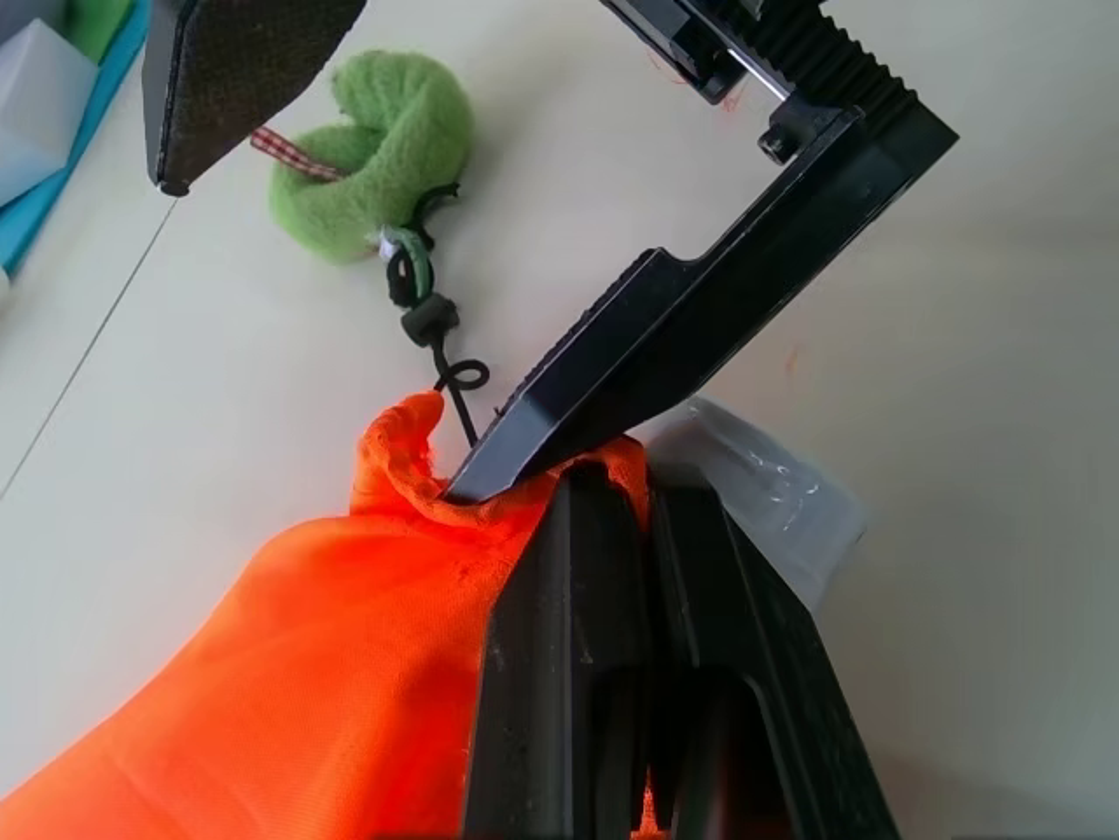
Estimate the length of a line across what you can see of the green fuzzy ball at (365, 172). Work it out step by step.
True span ≈ 6.6 cm
Endpoints: (314, 251), (437, 63)
Apparent span = sqrt((437 - 314)^2 + (251 - 63)^2) = 225 px
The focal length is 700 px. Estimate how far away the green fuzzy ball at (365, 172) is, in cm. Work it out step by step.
Distance from the camera = focal length * true span / apparent span = 700 * 6.6 / 225 = 20.5 cm
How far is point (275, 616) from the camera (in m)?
0.13
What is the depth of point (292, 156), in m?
0.20
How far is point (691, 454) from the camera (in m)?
0.10
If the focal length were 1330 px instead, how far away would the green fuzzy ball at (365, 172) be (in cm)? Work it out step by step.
Distance from the camera = focal length * true span / apparent span = 1330 * 6.6 / 225 = 39.0 cm
